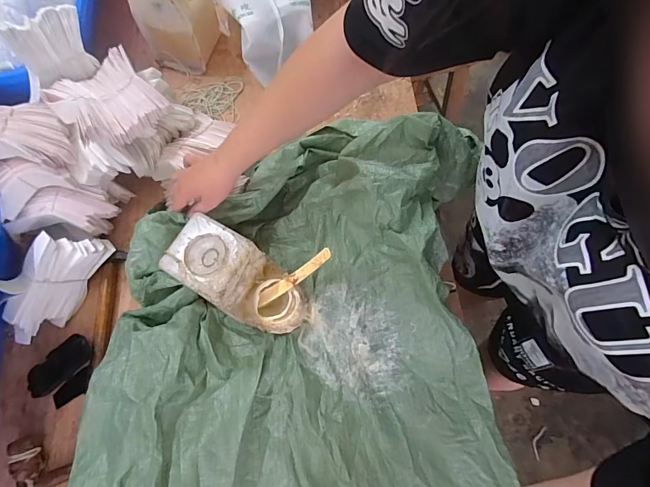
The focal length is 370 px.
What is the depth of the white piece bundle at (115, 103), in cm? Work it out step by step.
Edge pixels: (43, 92), (171, 105)
Physical size ≈ 20.7 cm
Apparent size = √((171 - 43)² + (105 - 92)²) = 129 px
Depth = focal length × physical size / apparent size = 370 × 20.7 / 129 = 59.4 cm
